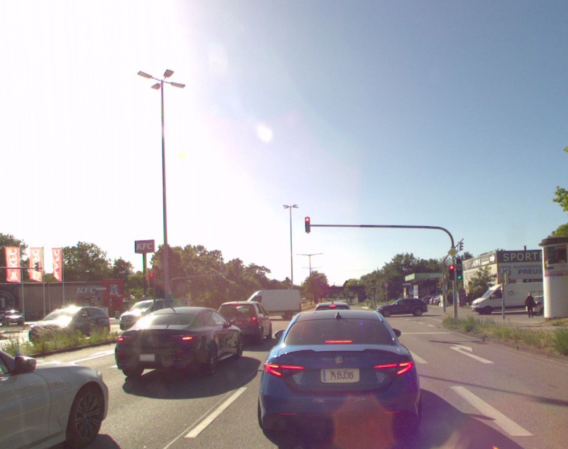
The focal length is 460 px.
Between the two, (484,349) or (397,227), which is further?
(397,227)

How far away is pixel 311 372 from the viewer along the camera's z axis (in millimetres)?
4539

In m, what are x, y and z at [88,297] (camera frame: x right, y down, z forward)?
(-31.16, 11.98, 76.61)

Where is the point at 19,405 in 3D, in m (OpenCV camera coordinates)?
(-2.23, 1.52, 3.95)

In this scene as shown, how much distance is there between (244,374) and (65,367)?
196 inches

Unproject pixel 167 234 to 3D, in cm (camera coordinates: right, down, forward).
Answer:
(-651, 73, 2719)

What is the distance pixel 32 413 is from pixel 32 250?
5847cm

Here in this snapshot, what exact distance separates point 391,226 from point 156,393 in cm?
1888

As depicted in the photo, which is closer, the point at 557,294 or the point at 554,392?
the point at 554,392

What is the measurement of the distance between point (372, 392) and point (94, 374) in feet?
10.2

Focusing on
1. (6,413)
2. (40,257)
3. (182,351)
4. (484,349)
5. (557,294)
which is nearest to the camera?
(6,413)

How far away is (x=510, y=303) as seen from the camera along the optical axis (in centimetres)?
3590

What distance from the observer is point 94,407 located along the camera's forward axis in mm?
5116

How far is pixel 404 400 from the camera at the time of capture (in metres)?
4.33

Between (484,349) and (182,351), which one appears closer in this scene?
(182,351)

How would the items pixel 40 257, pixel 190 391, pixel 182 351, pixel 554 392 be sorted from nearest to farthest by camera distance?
pixel 554 392 < pixel 190 391 < pixel 182 351 < pixel 40 257

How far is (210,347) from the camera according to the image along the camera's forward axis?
918 centimetres

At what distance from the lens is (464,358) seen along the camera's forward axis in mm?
10946

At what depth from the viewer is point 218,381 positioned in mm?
8652

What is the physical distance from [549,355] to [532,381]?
12.6 ft

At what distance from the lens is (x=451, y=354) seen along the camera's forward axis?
1202 cm

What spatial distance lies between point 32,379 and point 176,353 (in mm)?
4596

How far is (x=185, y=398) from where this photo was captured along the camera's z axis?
704 centimetres
